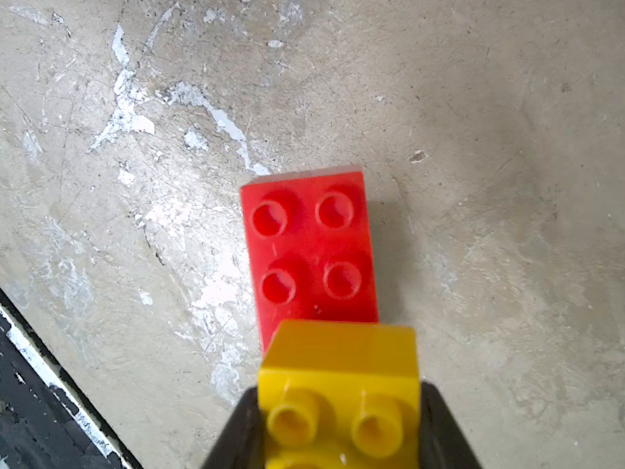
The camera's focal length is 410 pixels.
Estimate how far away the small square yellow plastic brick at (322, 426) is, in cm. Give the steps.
Actual size: about 2.9 cm
Edge pixels: (266, 425), (417, 428)
Apparent size = sqrt((417 - 266)^2 + (428 - 425)^2) = 151 px
Depth = focal length * actual size / apparent size = 410 * 2.9 / 151 = 7.9 cm
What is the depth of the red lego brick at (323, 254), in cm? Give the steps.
Actual size: about 3.1 cm
Edge pixels: (251, 264), (370, 248)
Apparent size = sqrt((370 - 251)^2 + (264 - 248)^2) = 120 px
Depth = focal length * actual size / apparent size = 410 * 3.1 / 120 = 10.6 cm
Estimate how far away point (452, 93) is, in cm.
23.0
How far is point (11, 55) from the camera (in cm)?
23.8
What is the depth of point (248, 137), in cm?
23.7
